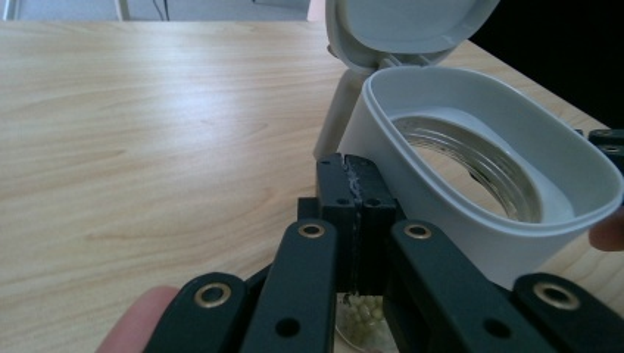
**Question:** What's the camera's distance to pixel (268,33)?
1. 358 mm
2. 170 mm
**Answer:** 1

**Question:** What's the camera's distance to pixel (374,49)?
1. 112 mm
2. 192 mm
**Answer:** 1

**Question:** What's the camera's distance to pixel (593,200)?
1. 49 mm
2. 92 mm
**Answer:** 2

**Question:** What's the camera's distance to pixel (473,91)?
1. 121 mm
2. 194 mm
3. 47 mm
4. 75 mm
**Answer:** 1

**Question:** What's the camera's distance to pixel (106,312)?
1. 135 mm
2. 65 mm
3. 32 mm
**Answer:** 1

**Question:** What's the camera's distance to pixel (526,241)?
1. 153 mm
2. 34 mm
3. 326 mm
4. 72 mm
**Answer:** 4

